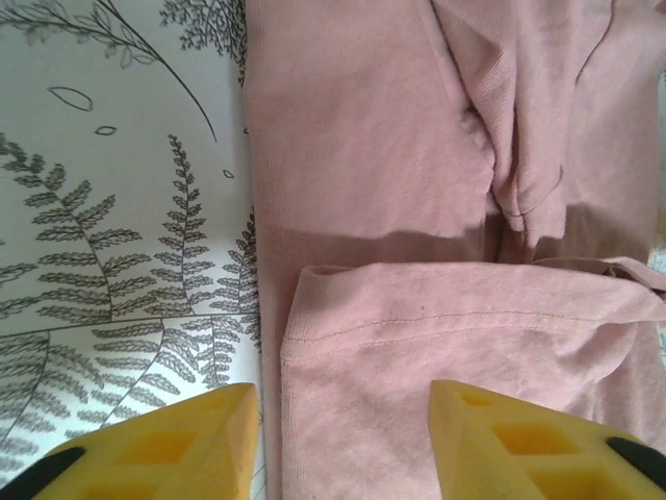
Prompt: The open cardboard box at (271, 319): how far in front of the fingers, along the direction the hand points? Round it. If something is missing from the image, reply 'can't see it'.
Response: can't see it

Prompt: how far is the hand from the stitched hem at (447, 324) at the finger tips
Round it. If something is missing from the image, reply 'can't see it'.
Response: 0.06 meters.

